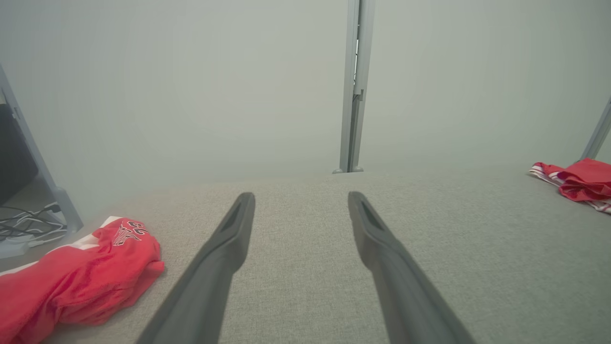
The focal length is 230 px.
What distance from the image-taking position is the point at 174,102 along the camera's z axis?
67.2 cm

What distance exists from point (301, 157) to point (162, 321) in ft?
2.457

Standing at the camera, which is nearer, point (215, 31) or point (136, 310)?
point (136, 310)

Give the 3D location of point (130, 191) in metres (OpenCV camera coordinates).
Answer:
(-0.595, 0.028, 0.778)

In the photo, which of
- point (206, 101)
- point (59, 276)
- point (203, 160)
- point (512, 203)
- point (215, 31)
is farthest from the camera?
point (203, 160)

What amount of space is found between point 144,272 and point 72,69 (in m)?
0.721

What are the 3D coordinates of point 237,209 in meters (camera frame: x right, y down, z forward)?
(-0.027, 0.010, 0.092)

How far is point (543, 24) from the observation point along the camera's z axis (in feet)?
2.187

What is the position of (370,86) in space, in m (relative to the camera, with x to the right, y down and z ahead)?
(0.199, -0.300, 0.721)

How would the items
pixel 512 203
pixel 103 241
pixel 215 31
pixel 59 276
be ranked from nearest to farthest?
pixel 59 276 → pixel 103 241 → pixel 512 203 → pixel 215 31

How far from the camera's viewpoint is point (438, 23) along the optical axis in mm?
653

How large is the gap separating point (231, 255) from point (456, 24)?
88.7 cm

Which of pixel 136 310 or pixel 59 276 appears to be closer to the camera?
pixel 59 276

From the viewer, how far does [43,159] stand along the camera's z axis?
27.56 inches

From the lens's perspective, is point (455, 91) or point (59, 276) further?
point (455, 91)

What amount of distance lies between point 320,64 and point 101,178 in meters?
0.790

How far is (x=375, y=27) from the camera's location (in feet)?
2.132

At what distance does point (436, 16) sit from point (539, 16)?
339 millimetres

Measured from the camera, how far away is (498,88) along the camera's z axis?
748 mm

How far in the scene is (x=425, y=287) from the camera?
6.1 centimetres

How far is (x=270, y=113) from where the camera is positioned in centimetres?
71.7

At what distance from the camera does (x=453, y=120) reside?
0.788m

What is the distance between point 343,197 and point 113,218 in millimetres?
351
